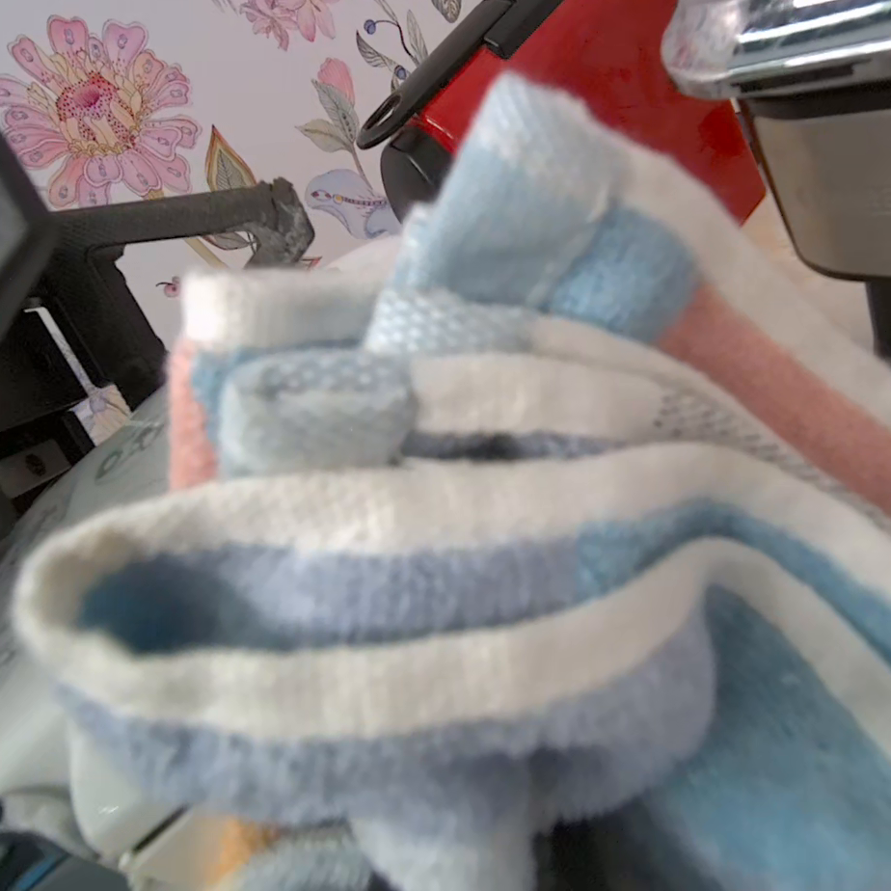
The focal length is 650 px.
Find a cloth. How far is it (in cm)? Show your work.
Position in the image: (499, 409)
Opposite edges: (373, 868), (855, 346)
Apparent size = sqrt((855 - 373)^2 + (868 - 346)^2) = 710 px
True size ≈ 7.9 cm
Distance from the camera = focal length * true size / apparent size = 650 * 7.9 / 710 = 7.2 cm
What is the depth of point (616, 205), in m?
0.070
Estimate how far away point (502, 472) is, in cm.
6.4
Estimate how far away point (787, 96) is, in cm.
13.8
